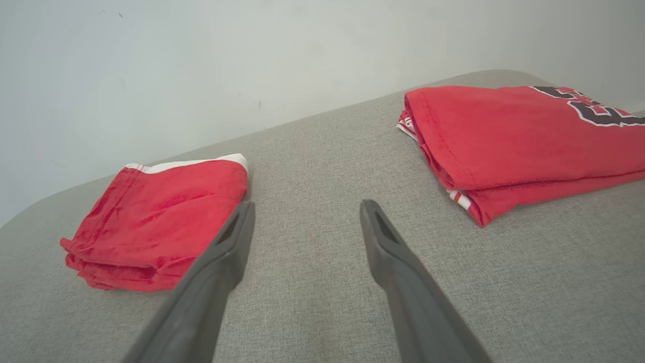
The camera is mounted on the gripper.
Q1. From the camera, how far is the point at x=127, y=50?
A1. Around 21.6 inches.

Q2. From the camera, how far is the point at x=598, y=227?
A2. Around 7.3 inches.

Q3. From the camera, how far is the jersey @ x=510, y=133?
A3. Around 9.4 inches.

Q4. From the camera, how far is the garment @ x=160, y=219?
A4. Around 9.6 inches.

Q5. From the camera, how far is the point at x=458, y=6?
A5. Around 21.2 inches.

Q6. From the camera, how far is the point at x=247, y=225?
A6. Around 3.9 inches.

